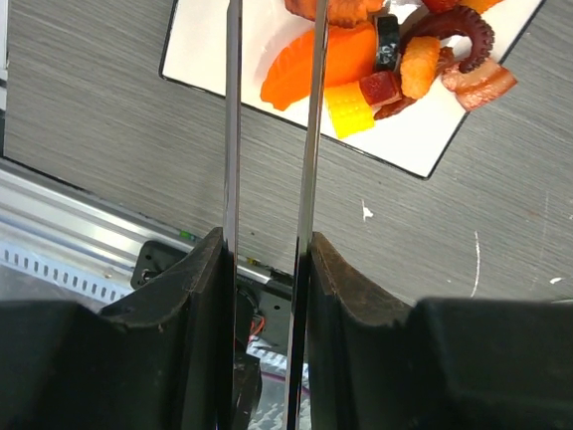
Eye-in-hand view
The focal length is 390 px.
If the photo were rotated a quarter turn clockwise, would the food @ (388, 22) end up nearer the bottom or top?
bottom
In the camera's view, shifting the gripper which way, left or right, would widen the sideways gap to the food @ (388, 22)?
left
